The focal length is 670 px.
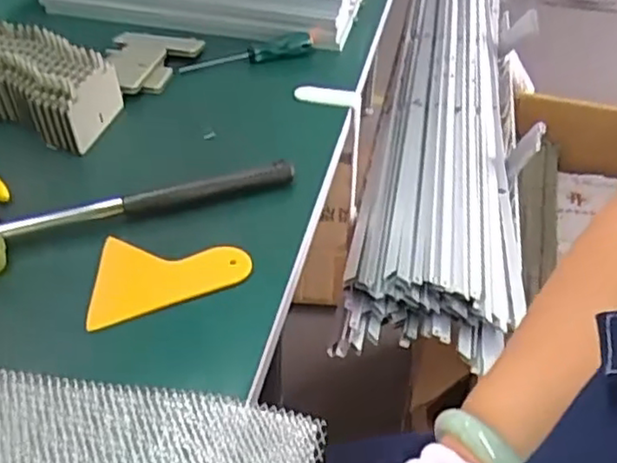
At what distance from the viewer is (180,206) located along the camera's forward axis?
0.50m

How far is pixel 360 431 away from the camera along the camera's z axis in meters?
1.21

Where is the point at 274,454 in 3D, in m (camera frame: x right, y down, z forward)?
(-0.018, 0.120, 0.356)

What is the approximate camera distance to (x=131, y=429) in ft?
1.17

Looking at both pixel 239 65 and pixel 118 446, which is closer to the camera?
pixel 118 446

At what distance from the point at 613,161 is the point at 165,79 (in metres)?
0.78

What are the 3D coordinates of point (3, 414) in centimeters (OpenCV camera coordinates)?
(-16.5, 9.9, 36.5)

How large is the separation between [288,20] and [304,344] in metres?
0.67

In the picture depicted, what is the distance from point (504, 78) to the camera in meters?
1.09

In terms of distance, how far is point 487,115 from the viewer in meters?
1.04

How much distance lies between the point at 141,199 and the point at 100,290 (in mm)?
92

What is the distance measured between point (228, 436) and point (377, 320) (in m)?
0.32

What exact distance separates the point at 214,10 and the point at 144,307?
403 millimetres

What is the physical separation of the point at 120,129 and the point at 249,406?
35.0 centimetres

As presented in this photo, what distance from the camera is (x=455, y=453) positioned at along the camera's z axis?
32.5 centimetres

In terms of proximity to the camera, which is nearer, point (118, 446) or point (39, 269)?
point (118, 446)

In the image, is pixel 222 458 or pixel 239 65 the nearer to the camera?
pixel 222 458

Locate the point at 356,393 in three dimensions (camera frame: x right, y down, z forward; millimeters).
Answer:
(89, 298, 1220)

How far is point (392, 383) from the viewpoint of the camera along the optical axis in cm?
122.6

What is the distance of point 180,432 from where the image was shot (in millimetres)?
357

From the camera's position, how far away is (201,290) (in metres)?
0.44

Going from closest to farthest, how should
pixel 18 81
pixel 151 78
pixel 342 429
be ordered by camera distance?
pixel 18 81
pixel 151 78
pixel 342 429

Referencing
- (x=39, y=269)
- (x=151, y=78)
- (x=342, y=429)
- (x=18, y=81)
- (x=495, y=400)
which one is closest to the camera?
(x=495, y=400)
